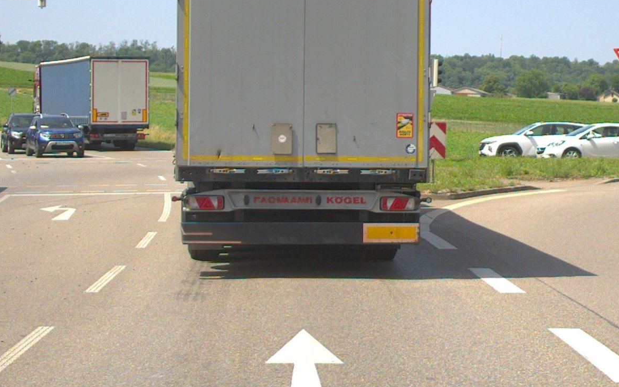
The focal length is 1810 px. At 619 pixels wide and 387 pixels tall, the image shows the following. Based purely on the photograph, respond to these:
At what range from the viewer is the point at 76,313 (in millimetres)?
14906

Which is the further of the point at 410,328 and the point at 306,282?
the point at 306,282

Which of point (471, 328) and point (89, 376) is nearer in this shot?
point (89, 376)

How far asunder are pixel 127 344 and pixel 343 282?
5535mm

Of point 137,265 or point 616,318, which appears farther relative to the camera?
point 137,265

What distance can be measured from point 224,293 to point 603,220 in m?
14.9

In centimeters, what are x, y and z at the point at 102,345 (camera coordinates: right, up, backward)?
(-145, -105, -1274)

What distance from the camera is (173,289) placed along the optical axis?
16872 millimetres

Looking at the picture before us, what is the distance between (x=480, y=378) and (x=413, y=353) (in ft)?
4.03

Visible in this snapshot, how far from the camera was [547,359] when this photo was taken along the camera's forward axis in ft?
39.7

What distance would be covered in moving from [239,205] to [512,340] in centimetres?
505

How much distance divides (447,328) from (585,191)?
84.4 feet

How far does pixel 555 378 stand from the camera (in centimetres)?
1118

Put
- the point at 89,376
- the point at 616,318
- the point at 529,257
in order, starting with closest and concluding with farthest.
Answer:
the point at 89,376 → the point at 616,318 → the point at 529,257

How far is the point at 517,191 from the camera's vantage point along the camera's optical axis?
37.3 m

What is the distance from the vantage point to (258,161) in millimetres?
17615

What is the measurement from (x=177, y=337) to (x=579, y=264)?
827 cm

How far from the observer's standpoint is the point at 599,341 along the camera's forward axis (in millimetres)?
13113

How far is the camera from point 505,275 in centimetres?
1907

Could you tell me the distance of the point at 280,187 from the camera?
21087mm

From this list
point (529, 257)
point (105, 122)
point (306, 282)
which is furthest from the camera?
point (105, 122)

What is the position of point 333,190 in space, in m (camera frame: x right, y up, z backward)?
(0.28, 0.03, -21.22)

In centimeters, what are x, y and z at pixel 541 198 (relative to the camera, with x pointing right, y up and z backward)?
(463, -11, -3596)
